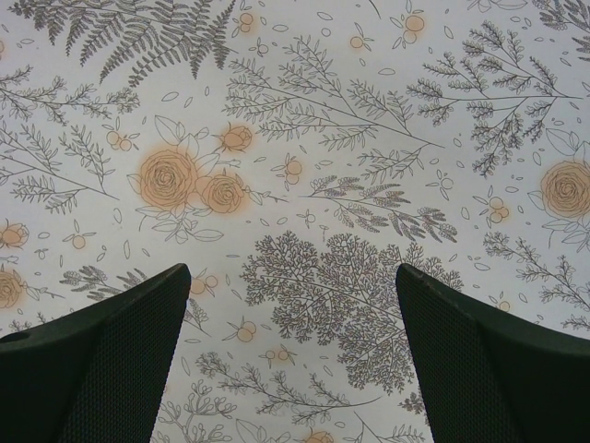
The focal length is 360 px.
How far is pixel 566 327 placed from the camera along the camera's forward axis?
0.819ft

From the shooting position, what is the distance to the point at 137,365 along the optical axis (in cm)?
10.1

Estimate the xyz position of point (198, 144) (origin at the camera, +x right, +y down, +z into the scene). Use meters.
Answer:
(-0.067, -0.057, 0.252)

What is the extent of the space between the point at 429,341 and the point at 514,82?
0.729 ft

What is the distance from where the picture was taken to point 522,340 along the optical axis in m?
0.07

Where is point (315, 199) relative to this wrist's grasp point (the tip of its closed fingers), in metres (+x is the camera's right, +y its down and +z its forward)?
(0.016, -0.037, 0.102)

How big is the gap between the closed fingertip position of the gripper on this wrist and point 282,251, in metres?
0.10

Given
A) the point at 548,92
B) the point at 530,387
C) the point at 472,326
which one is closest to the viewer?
the point at 530,387

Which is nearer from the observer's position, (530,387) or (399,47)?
(530,387)

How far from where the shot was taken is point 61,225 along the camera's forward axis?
0.25 m

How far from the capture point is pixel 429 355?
0.371 feet

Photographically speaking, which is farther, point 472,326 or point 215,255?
point 215,255

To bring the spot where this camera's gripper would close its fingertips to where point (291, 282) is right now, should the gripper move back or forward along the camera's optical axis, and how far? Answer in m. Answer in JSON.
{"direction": "forward", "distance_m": 0.103}

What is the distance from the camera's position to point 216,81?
252mm

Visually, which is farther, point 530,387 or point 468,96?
point 468,96

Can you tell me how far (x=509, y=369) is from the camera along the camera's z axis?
70 millimetres

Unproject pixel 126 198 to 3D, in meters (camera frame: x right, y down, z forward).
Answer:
(-0.118, -0.019, 0.253)

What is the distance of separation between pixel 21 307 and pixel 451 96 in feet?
1.11

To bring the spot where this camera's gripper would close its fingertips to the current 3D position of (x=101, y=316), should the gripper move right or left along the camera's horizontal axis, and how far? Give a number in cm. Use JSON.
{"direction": "left", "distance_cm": 4.7}

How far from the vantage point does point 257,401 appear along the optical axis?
25.3 cm

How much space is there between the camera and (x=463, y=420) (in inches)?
3.55

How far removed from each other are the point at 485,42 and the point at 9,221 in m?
0.36

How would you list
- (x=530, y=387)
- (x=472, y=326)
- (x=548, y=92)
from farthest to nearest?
(x=548, y=92) > (x=472, y=326) > (x=530, y=387)

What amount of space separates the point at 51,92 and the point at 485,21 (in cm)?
30.9

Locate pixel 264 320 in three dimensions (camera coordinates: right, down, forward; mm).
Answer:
(-22, 66, 252)

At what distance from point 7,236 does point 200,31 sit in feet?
0.65

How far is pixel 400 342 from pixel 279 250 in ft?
0.35
